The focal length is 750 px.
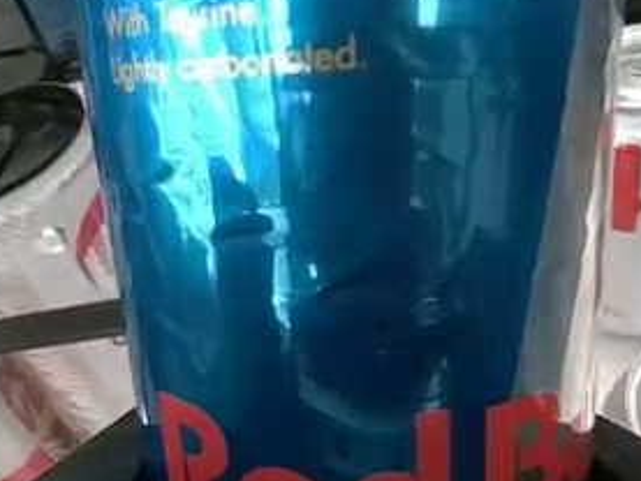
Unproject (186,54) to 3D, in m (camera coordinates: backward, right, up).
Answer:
(-0.061, -0.011, 0.015)

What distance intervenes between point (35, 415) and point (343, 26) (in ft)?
0.766

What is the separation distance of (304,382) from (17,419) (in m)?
0.212

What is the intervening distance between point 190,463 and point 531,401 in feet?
0.107

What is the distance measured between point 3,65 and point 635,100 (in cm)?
330.0

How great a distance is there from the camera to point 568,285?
0.224 feet

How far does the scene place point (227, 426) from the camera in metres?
0.068

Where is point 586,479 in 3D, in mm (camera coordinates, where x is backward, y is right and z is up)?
(-79, 28, -25)

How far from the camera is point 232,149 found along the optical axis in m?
0.061

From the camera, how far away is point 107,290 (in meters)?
0.203

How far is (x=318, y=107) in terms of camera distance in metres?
0.059

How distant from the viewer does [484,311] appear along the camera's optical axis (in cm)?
6.4

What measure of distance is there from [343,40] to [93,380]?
0.185 m

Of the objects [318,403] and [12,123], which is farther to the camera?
[12,123]

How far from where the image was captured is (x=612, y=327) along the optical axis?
339mm

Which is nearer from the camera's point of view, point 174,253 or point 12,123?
point 174,253

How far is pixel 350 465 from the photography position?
0.066 meters

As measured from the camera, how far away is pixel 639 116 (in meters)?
0.269

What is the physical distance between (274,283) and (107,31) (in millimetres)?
26

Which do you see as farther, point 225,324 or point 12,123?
point 12,123

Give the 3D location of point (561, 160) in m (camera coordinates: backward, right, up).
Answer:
(-0.065, 0.020, 0.007)
